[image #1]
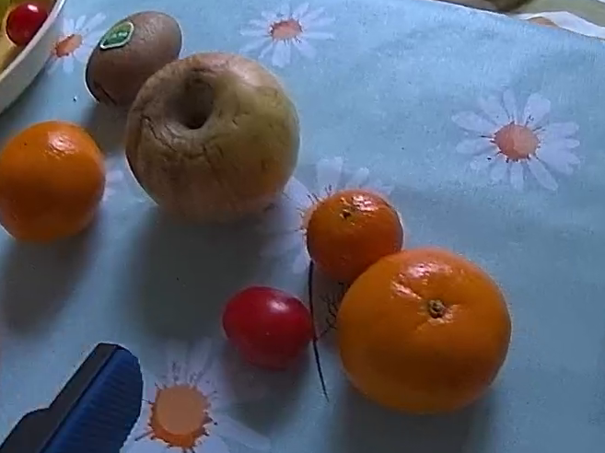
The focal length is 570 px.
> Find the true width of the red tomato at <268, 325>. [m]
0.033
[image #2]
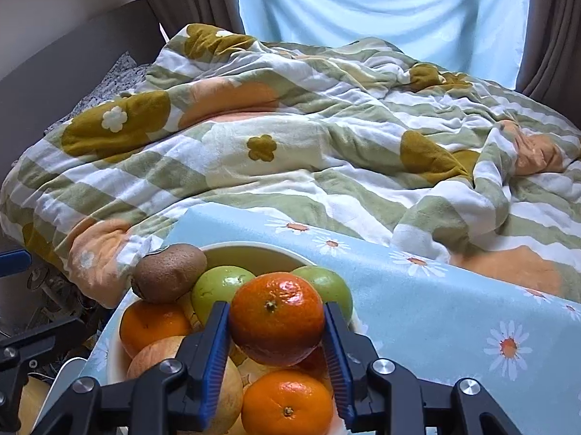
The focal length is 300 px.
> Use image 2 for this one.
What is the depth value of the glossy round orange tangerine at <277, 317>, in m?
0.101
